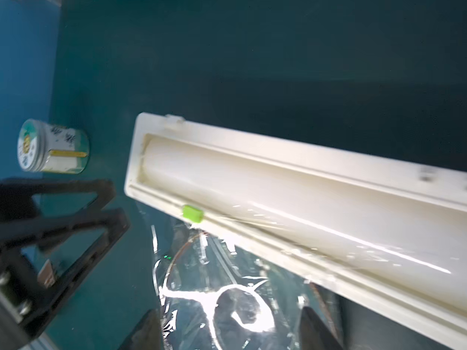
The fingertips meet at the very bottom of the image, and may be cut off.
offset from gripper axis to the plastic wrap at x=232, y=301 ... right 1.0cm / down 15.1cm
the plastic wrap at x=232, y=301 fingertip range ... 21.0cm
